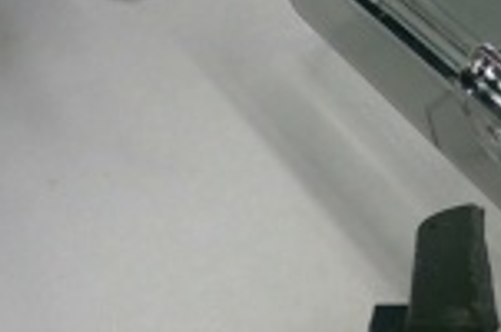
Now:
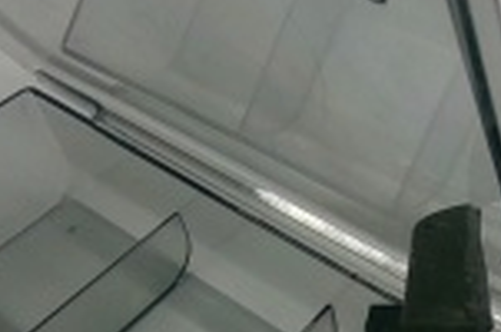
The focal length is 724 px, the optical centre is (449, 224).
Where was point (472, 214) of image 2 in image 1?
moved
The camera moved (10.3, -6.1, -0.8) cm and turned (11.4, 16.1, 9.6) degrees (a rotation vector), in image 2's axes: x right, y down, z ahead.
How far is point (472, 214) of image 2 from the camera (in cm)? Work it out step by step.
Match in image 1: it moved, so can't triangulate
Depth ≈ 10.6 cm
